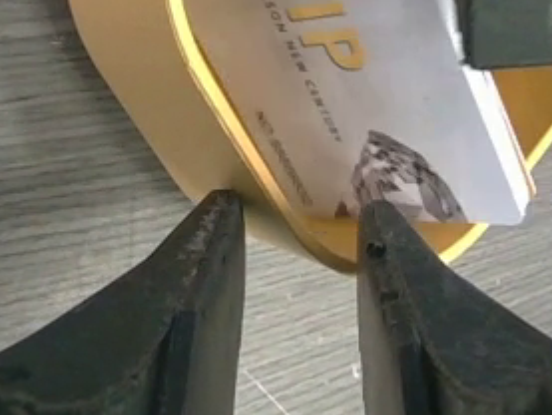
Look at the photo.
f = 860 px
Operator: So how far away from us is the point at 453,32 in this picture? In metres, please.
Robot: 0.134
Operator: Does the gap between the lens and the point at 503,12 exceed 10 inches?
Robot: No.
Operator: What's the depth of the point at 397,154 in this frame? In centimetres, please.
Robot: 15.1
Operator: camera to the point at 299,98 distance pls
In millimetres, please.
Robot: 156
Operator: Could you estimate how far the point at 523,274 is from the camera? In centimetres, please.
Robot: 25.6
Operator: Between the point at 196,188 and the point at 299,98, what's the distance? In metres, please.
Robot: 0.025
